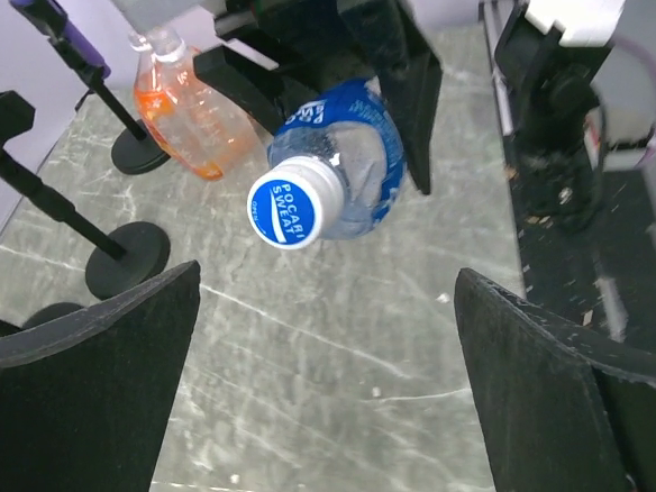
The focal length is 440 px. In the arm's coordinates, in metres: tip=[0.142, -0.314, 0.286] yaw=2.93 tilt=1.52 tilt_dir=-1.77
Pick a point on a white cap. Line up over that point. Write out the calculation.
White cap: at (297, 200)
Where the gripper would land: (424, 438)
Gap right in the image: about -0.007 m
Gap up in the image: about 0.023 m
Image right, in the arm's axes = (cos(yaw), sin(yaw)) = (cos(2.93), sin(2.93)) = (-0.978, 0.210)
Image up, in the arm's axes = (-sin(yaw), cos(yaw)) = (-0.210, -0.978)
Move = gap right * image right + gap up * image up = -0.007 * (-0.978, 0.210) + 0.023 * (-0.210, -0.978) = (0.002, -0.024) m
Goal = tip + move = (0.142, -0.314) + (0.002, -0.024) = (0.144, -0.338) m
Distance to move = sqrt(0.002^2 + (-0.024)^2) = 0.024 m
Already lined up (within 0.02 m)? 0.024 >= 0.02, so no
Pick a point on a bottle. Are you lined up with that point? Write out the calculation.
Bottle: at (331, 183)
Where the gripper would land: (424, 438)
Gap right in the image: about 0.004 m
Gap up in the image: about 0.036 m
Image right, in the arm's axes = (cos(yaw), sin(yaw)) = (cos(2.93), sin(2.93)) = (-0.978, 0.210)
Image up, in the arm's axes = (-sin(yaw), cos(yaw)) = (-0.210, -0.978)
Move = gap right * image right + gap up * image up = 0.004 * (-0.978, 0.210) + 0.036 * (-0.210, -0.978) = (-0.011, -0.034) m
Goal = tip + move = (0.142, -0.314) + (-0.011, -0.034) = (0.131, -0.348) m
Distance to move = sqrt((-0.011)^2 + (-0.034)^2) = 0.036 m
Lined up (within 0.02 m)? 0.036 >= 0.02, so no
